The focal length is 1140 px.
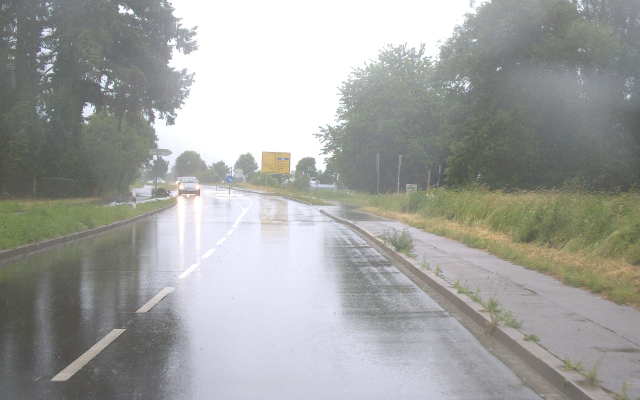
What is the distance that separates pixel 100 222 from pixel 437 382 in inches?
945

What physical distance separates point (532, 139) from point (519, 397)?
199 ft

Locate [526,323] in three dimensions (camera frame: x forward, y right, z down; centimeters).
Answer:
(1140, 208, 126)

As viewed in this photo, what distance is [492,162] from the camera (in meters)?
68.9

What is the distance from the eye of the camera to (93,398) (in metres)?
8.12

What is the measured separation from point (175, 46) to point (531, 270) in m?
44.1

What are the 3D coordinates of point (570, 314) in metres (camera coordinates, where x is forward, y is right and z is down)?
(12.44, 2.75, 1.28)

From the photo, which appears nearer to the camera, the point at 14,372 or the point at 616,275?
the point at 14,372

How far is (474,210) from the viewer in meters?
32.7

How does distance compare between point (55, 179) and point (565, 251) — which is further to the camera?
point (55, 179)

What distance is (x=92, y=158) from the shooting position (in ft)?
203

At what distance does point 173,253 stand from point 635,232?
147 ft

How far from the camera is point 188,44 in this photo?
188ft

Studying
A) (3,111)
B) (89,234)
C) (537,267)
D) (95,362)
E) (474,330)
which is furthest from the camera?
(3,111)

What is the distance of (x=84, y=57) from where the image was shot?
192 feet

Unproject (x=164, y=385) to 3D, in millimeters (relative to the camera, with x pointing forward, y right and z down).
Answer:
(8536, -1148, 1408)

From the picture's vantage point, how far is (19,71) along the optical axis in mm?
65545

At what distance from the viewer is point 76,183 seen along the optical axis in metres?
58.7

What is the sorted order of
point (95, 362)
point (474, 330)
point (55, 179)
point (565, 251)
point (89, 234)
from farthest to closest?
point (55, 179) > point (89, 234) > point (565, 251) > point (474, 330) > point (95, 362)

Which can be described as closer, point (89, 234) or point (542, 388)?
point (542, 388)

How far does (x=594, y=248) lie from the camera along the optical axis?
1989cm

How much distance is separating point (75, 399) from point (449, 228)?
76.4ft

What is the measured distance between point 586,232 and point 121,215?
19.0 metres
